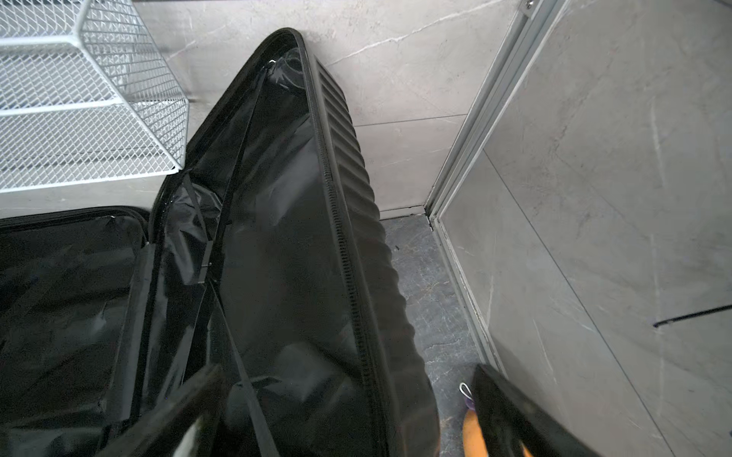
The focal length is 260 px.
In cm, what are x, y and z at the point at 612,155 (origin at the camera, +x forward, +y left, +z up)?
(27.1, -27.4, 7.2)

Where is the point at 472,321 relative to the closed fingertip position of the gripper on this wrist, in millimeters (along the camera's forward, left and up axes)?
(412, -232, -122)

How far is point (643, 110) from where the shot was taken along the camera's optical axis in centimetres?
24.2

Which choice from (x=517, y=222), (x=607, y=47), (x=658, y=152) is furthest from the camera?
(x=517, y=222)

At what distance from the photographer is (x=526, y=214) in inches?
15.33

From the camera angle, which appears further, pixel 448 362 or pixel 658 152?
pixel 448 362

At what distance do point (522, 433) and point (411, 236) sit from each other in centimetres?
52.4

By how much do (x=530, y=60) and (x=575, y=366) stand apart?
389mm

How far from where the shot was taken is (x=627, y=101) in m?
0.252

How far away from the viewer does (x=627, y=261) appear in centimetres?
27.3

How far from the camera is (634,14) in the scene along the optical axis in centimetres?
23.7

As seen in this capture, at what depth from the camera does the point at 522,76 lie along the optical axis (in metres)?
0.353

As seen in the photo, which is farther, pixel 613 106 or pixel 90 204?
pixel 90 204

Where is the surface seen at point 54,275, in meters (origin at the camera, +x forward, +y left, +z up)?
(0.444, 0.521, -0.075)

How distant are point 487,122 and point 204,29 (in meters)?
0.406

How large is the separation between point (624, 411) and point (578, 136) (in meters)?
0.306

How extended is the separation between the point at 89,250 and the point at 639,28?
0.796 m

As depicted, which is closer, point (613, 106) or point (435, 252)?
point (613, 106)

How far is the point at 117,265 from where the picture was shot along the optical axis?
1.508ft

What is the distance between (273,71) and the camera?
303 mm

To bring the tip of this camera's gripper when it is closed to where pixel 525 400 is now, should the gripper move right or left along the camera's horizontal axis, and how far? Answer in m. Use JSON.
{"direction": "right", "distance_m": 0.047}

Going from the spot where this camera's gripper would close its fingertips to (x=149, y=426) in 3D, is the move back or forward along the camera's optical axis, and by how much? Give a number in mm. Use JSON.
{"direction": "back", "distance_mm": 30}

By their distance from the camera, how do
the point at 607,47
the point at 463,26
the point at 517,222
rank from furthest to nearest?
the point at 517,222
the point at 463,26
the point at 607,47

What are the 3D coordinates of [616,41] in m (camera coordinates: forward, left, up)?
(0.253, -0.259, 0.172)

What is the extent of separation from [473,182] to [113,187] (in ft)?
2.041

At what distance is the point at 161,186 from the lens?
0.424m

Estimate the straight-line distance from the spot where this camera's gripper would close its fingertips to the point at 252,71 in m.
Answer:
0.333
